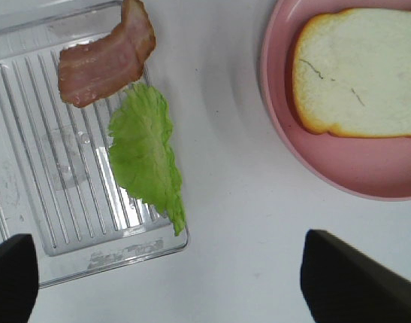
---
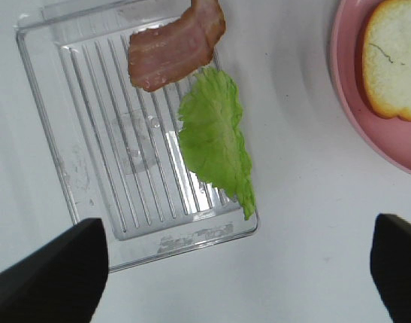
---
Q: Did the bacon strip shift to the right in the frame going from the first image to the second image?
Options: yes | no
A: yes
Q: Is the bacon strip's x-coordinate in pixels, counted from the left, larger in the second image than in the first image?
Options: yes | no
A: yes
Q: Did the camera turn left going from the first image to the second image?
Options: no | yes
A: yes
